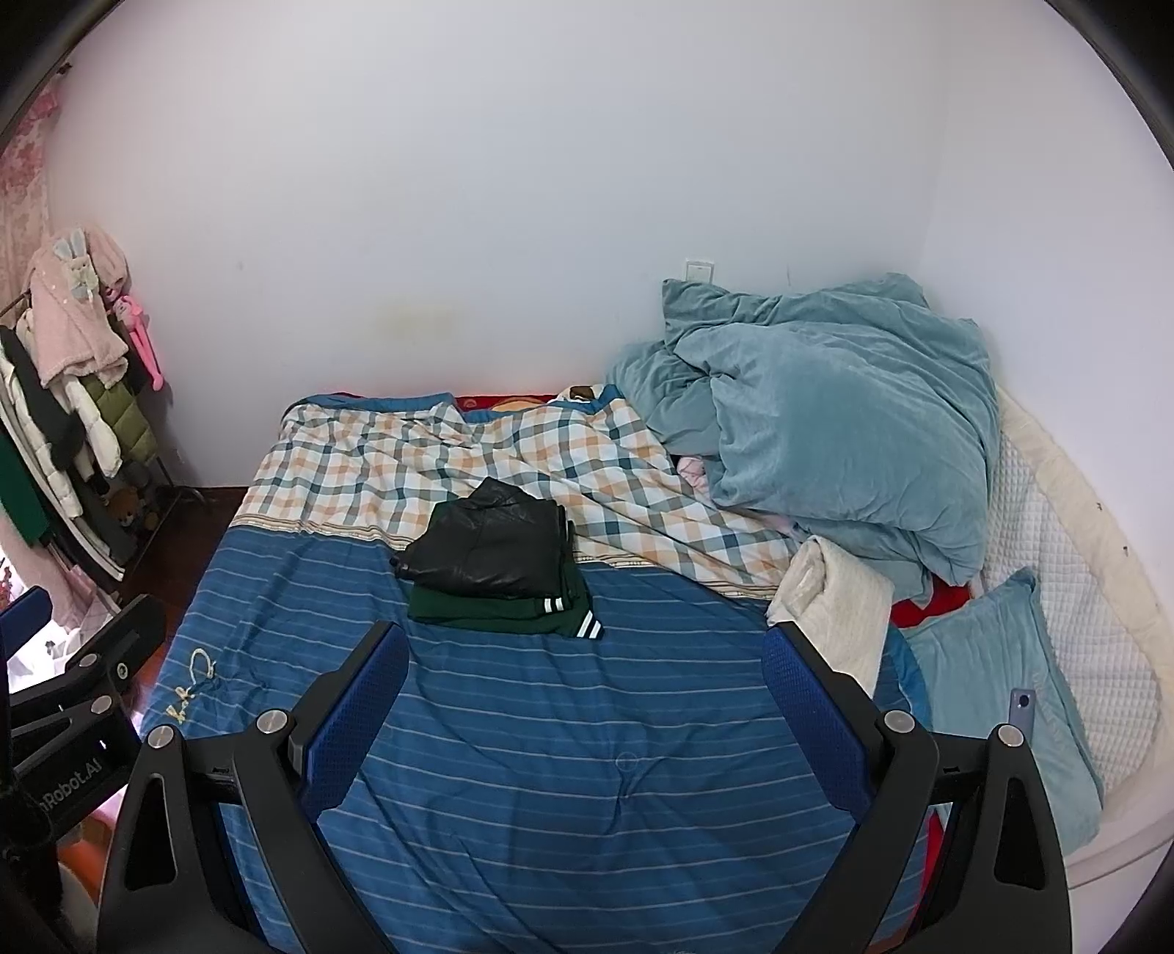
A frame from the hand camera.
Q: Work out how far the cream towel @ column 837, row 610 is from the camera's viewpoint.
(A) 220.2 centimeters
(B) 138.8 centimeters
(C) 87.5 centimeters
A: C
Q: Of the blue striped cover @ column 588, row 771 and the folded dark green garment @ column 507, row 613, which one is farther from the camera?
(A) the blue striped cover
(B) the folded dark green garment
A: B
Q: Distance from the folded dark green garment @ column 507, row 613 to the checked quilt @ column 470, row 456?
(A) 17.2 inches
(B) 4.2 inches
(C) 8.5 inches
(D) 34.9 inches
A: A
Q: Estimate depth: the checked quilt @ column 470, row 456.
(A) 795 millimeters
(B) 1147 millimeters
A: B
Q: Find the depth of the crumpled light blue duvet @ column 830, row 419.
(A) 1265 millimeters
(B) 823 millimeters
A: B
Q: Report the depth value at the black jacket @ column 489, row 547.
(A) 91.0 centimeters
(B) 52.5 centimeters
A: A
